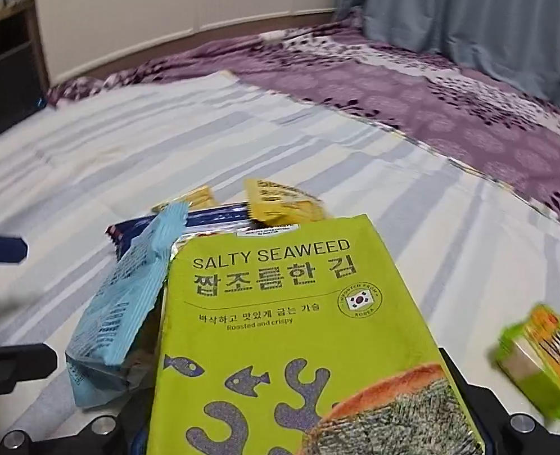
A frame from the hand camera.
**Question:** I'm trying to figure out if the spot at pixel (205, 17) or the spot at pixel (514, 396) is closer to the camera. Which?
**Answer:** The spot at pixel (514, 396).

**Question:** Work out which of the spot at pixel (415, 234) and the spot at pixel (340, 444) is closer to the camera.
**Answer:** The spot at pixel (340, 444).

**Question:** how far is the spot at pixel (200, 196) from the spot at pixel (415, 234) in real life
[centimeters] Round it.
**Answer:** 19 cm.

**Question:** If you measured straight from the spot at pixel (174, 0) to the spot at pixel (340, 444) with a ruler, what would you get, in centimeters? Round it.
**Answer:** 101 cm.

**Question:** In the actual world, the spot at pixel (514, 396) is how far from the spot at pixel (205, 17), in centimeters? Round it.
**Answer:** 109 cm.

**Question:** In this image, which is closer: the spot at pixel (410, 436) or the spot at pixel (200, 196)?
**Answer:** The spot at pixel (410, 436).

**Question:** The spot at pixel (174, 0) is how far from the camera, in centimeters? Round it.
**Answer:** 76 cm.

